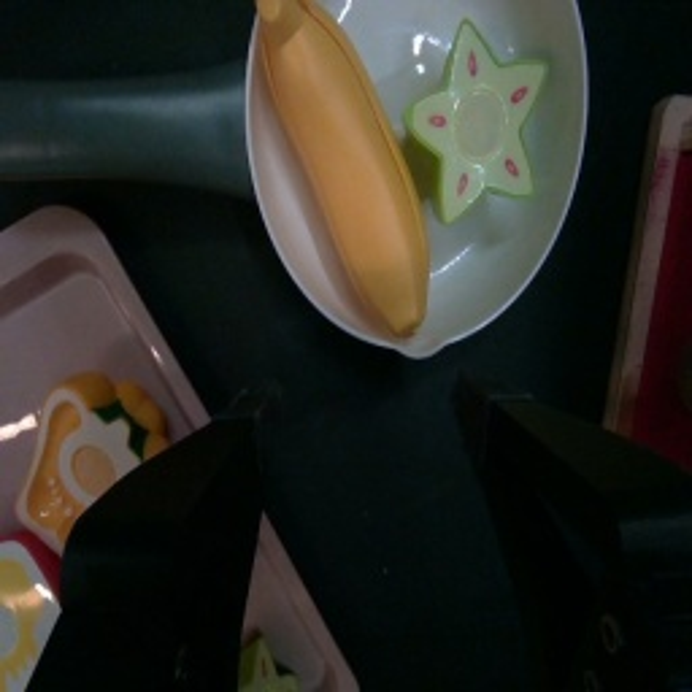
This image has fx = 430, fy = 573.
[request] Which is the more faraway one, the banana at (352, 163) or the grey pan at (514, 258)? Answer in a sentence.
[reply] Looking at the banana at (352, 163) and the grey pan at (514, 258), the one further back is the grey pan.
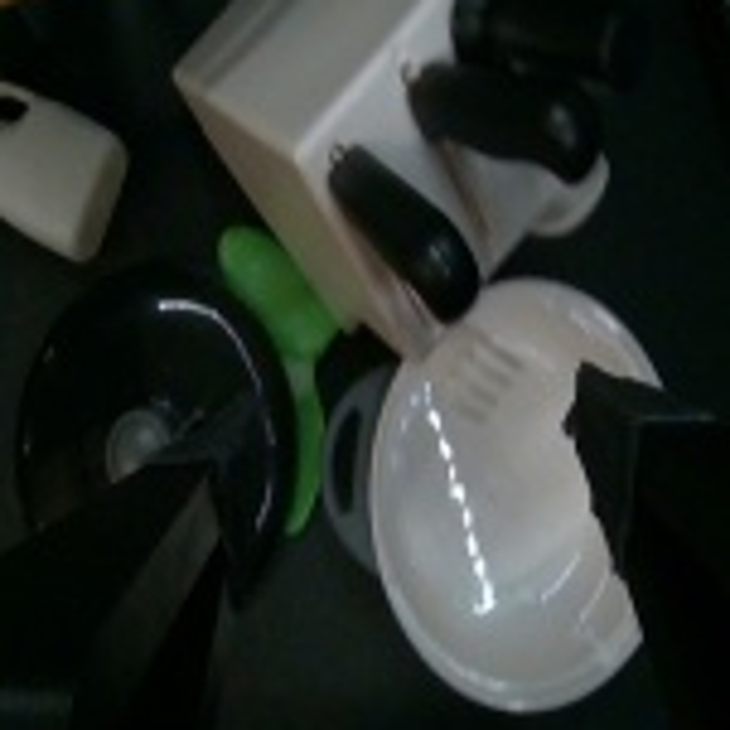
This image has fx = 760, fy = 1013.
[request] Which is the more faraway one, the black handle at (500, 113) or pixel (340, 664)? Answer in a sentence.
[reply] Looking at the black handle at (500, 113) and pixel (340, 664), the one further back is pixel (340, 664).
